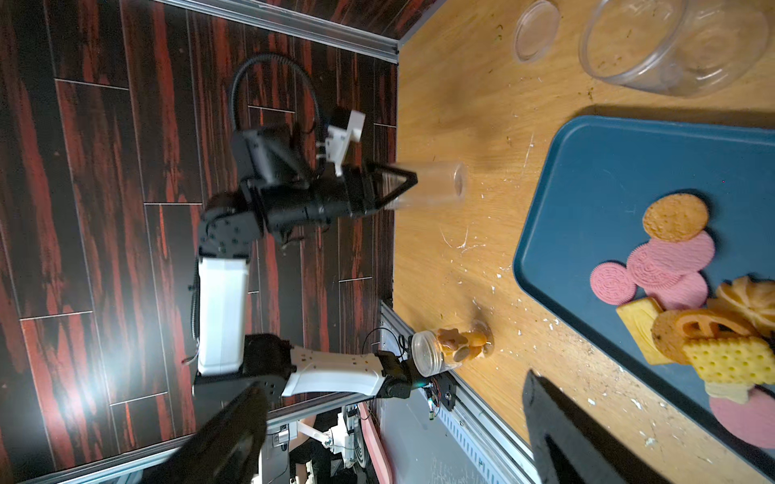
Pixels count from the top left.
Express the tan round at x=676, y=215's location in a fingertip-centered frame whose axes match the camera (x right, y down, z forward). Units: centimeters. -> (25.4, -7.1, 14.7)
